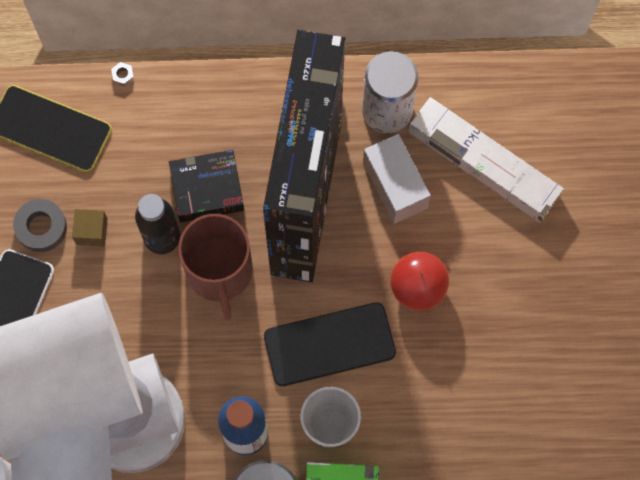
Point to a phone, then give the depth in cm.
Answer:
(52,129), 197.6 cm

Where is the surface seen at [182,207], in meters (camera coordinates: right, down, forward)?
(-0.172, -0.041, 1.927)

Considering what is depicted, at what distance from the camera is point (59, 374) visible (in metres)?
1.102

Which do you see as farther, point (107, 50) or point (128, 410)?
point (107, 50)

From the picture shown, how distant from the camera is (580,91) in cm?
200.1

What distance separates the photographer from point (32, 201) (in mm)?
1939

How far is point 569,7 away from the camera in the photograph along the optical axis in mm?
2601

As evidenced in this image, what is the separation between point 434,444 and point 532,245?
0.283 metres

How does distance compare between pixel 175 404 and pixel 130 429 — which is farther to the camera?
pixel 175 404

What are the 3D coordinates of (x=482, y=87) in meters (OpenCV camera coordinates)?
(0.212, -0.199, 2.002)

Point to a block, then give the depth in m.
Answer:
[89, 227], 1.912 m

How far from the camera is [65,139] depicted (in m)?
1.973

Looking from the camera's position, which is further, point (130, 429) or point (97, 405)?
point (130, 429)

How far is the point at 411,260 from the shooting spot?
1.876 m

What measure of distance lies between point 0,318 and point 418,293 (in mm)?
519

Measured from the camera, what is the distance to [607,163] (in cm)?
197.5

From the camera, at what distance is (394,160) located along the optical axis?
6.288 ft

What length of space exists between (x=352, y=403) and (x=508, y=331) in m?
0.234

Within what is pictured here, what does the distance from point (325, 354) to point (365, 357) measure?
5.0 cm
